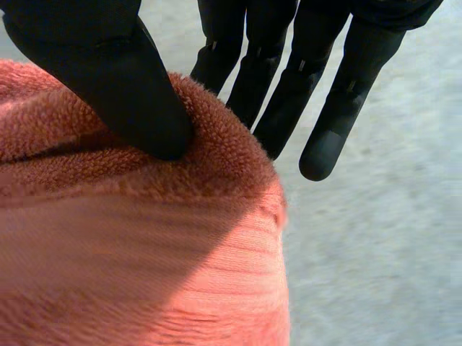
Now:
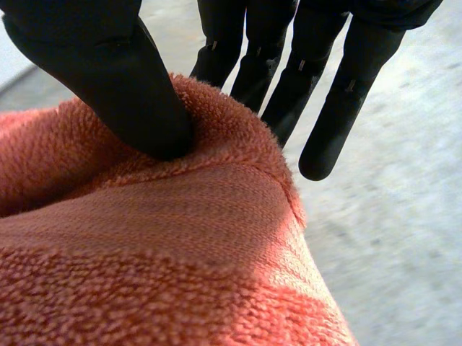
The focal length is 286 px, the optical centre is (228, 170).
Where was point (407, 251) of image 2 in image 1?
[391, 162]
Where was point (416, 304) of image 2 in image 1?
[388, 208]
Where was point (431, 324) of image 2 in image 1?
[396, 225]
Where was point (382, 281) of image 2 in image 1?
[362, 186]
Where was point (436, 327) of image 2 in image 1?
[400, 227]
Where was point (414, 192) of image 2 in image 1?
[411, 107]
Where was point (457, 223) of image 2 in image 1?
[444, 140]
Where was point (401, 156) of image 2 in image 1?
[407, 70]
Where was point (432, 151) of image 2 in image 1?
[439, 67]
